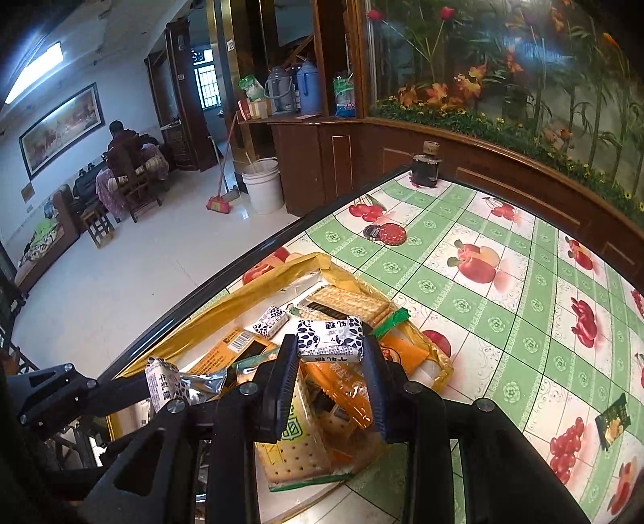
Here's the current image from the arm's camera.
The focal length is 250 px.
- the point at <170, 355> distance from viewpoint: 21cm
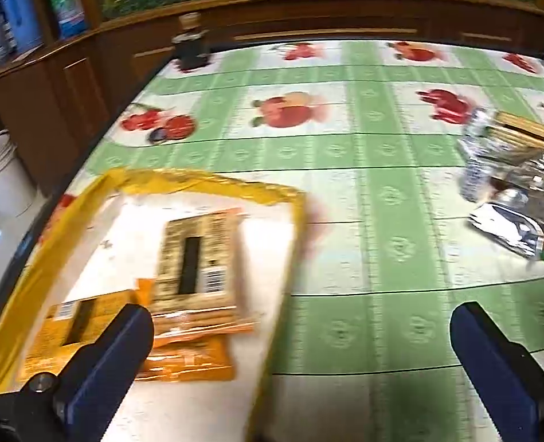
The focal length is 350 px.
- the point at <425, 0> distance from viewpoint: 99cm
